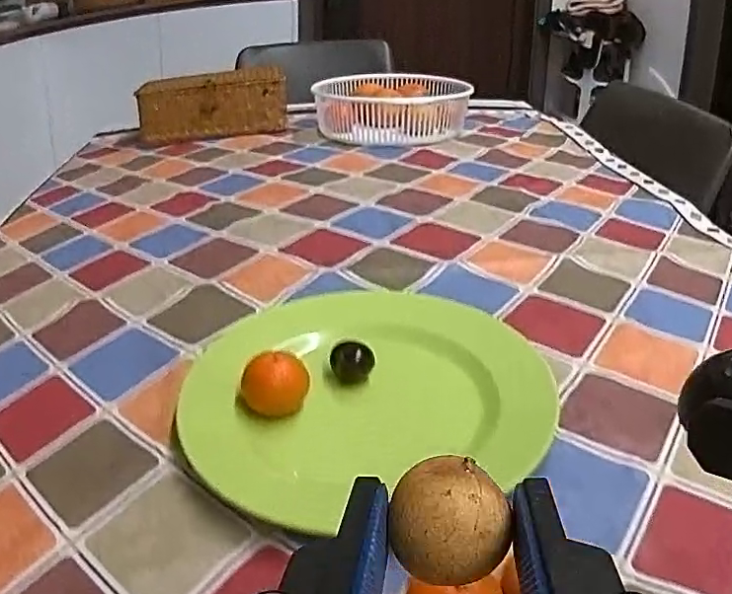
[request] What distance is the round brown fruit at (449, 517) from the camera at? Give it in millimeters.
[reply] Approximately 110 millimeters.
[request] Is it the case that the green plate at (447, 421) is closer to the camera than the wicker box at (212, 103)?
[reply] Yes
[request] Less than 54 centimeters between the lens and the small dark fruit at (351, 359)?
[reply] Yes
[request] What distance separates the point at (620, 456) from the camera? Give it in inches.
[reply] Roughly 12.4 inches.
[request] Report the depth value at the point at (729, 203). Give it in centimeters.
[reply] Roughly 195.6 centimeters from the viewpoint.
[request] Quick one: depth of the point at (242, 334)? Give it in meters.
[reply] 0.405 meters.
